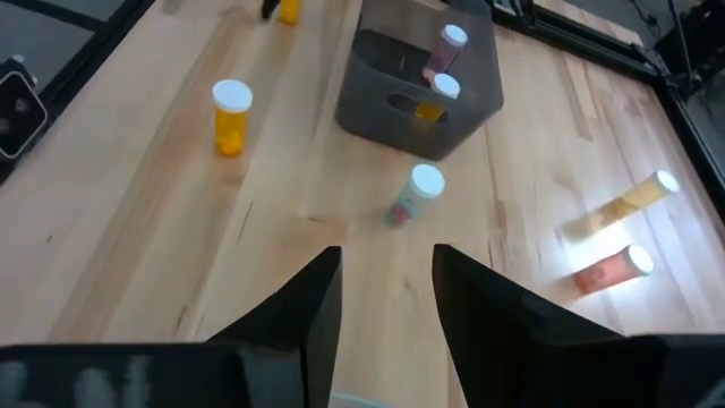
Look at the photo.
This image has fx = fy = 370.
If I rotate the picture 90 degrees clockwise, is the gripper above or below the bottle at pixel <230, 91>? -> below
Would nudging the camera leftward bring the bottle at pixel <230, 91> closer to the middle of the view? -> yes
